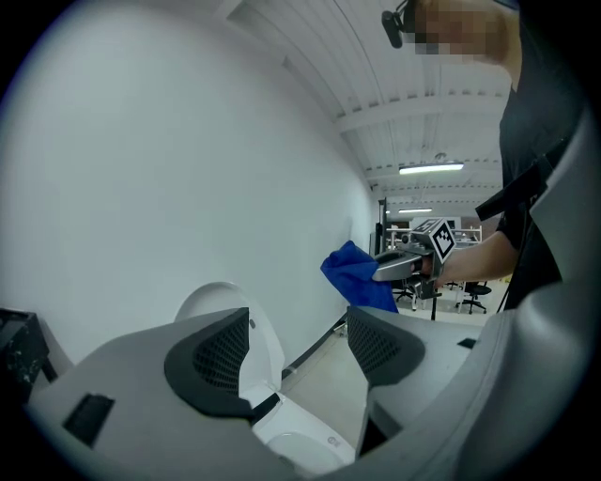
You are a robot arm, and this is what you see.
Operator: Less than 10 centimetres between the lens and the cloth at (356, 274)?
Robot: no
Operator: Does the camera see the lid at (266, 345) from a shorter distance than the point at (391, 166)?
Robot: yes
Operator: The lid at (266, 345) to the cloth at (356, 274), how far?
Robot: 515 millimetres
